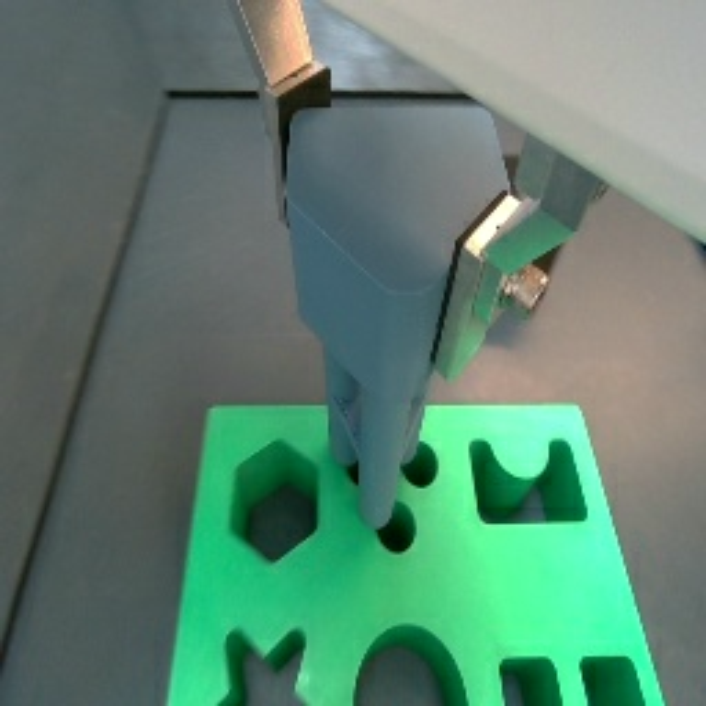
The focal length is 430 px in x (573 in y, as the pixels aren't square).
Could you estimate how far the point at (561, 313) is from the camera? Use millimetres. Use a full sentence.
The point at (561, 313) appears at a camera distance of 364 mm.
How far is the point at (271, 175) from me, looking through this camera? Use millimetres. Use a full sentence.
The z-distance from the camera to the point at (271, 175) is 434 mm.
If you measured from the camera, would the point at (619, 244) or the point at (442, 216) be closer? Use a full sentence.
Of the two, the point at (619, 244) and the point at (442, 216), the one nearest the camera is the point at (442, 216).
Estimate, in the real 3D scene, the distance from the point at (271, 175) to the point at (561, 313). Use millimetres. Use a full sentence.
The real-world distance between the point at (271, 175) and the point at (561, 313) is approximately 288 mm.
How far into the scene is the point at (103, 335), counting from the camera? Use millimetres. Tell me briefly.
The point at (103, 335) sits 347 mm from the camera.
